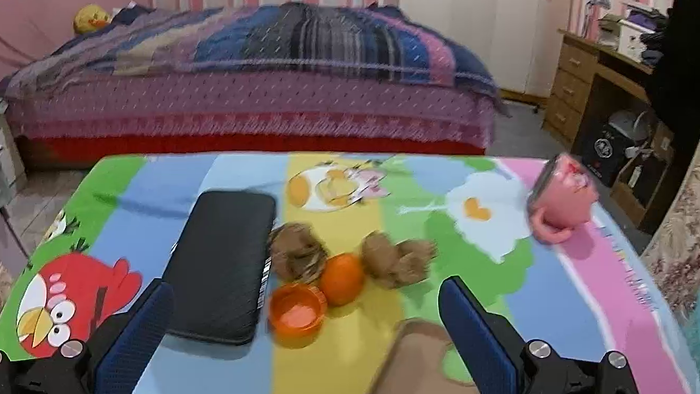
Prompt: If the orange @ column 343, row 277 were nudged slightly to the right in the image, would the gap between it and the pink mug in the photo shrink?
Response: yes

Prompt: To widen the gap between the orange @ column 343, row 277 and the pink mug by moving only the orange @ column 343, row 277, should it be shoved left or right in the image?
Response: left

Prompt: Which direction of camera yaw, right or left, would take the black case @ column 218, row 268 farther from the middle of the image?
Response: right

